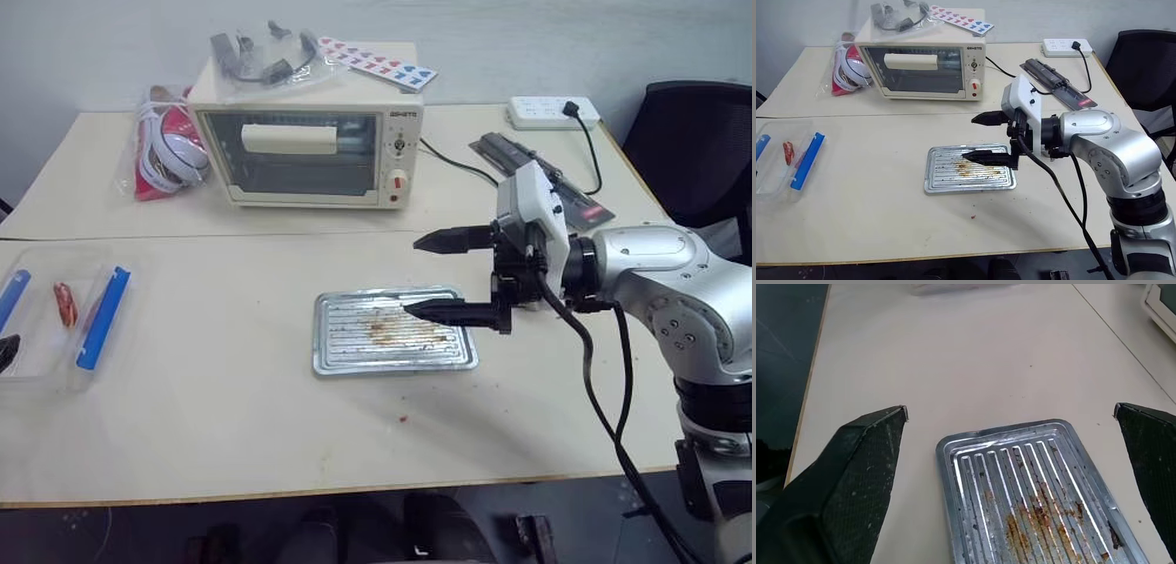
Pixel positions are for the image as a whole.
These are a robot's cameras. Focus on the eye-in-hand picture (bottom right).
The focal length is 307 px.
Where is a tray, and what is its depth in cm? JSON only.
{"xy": [989, 483], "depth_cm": 26.3}
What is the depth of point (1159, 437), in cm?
7.7
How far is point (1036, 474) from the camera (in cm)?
27.3
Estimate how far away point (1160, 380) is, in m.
0.373
